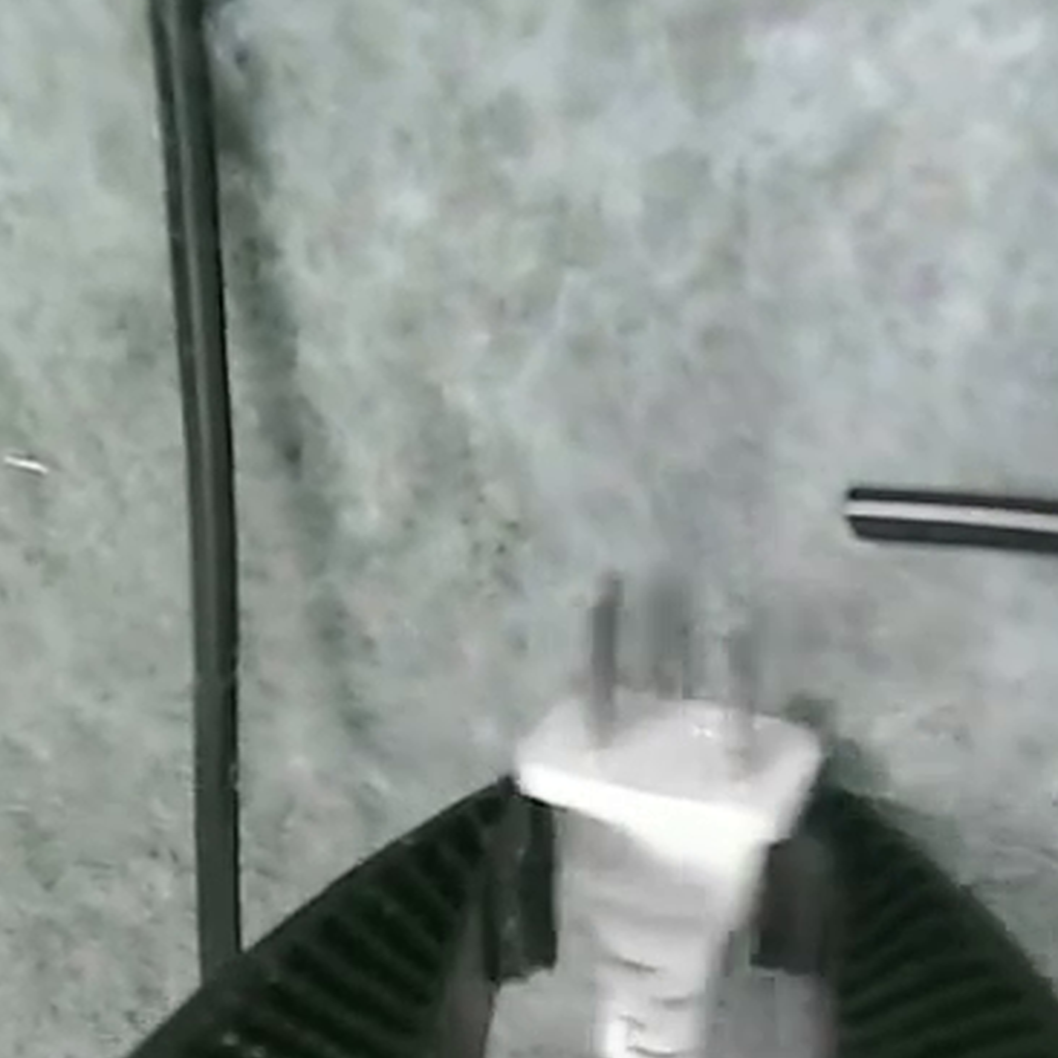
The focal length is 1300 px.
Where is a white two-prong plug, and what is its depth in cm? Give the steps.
Position in the image: (677, 787)
Endpoints: (518, 784), (758, 884)
Span in pixels = √((758 - 518)² + (884 - 784)²) = 260 px
Actual span ≈ 2.3 cm
Distance = focal length × actual span / span in pixels = 1300 × 2.3 / 260 = 11.5 cm
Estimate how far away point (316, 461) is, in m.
0.131
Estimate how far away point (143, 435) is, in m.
0.137
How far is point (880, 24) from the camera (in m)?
0.096
